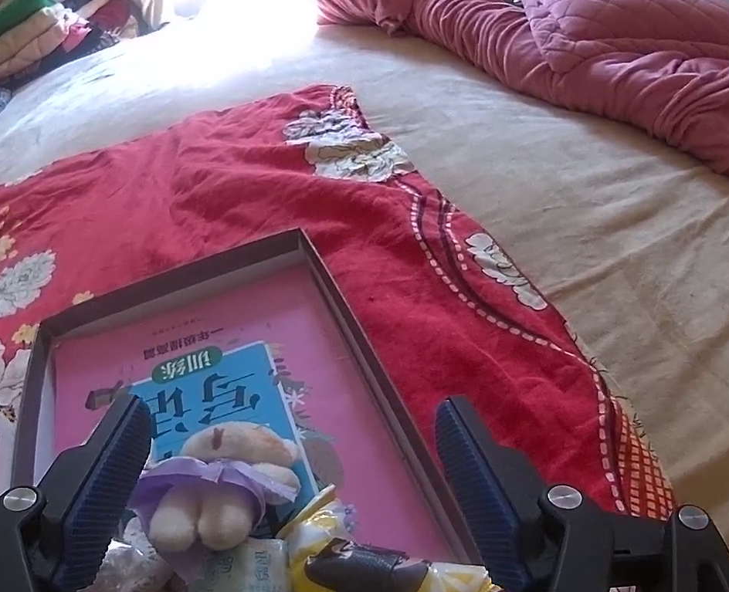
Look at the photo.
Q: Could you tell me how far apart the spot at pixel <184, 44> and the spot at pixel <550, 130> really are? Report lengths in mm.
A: 1081 millimeters
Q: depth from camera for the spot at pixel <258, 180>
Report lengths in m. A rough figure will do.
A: 0.44 meters
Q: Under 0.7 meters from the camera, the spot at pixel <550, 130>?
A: yes
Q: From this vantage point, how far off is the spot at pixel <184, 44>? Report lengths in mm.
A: 1129 millimeters
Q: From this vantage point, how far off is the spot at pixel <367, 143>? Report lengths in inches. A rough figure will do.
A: 20 inches
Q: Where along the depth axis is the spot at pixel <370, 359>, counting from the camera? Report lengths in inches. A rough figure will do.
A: 11 inches
